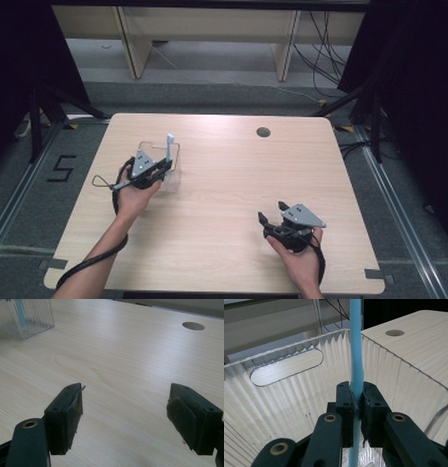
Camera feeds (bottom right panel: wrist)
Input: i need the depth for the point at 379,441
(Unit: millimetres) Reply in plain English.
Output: Relative to the camera, the point at 379,441 sits at a depth of 79 millimetres.
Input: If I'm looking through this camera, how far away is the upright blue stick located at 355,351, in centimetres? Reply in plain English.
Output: In camera coordinates, the upright blue stick located at 355,351 has a depth of 8.7 centimetres.
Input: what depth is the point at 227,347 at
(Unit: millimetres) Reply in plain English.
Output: Measured from the camera, the point at 227,347 is 1343 millimetres away.
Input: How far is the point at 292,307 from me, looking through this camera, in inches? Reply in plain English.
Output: The z-distance from the camera to the point at 292,307 is 55.3 inches.
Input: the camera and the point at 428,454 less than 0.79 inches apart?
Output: nope
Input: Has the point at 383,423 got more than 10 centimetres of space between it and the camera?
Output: nope
